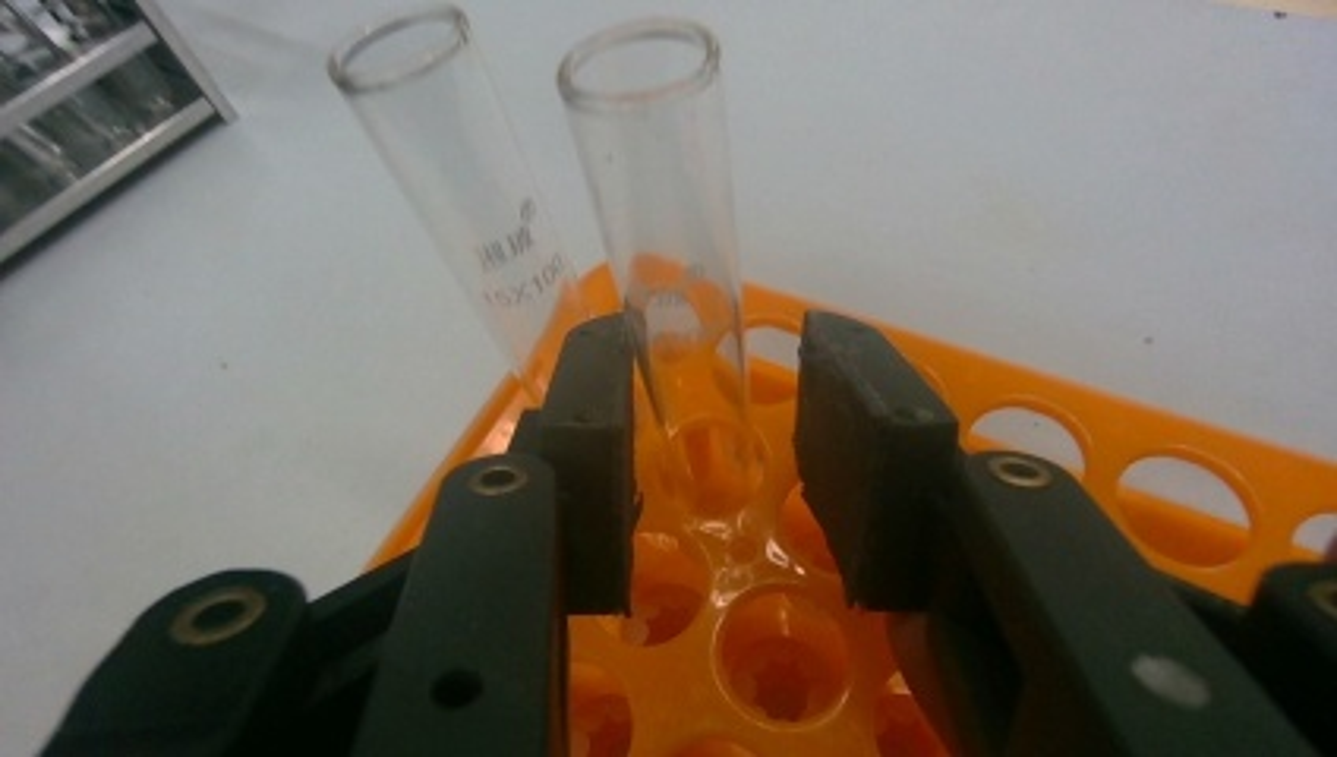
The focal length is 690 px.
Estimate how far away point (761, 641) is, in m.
0.10
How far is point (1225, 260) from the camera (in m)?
0.18
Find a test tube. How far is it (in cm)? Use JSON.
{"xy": [411, 77], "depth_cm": 6.9}
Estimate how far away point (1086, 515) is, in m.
0.07
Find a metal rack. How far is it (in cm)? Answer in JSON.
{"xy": [146, 42], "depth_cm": 24.2}
